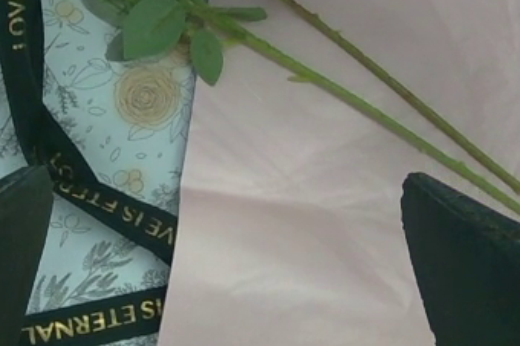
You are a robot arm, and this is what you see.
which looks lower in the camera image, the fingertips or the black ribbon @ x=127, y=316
The black ribbon @ x=127, y=316.
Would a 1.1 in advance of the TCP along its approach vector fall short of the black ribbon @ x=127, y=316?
Yes.
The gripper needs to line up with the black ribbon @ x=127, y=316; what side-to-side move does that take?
Left 5.6 cm.
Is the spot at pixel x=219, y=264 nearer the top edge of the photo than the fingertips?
No.
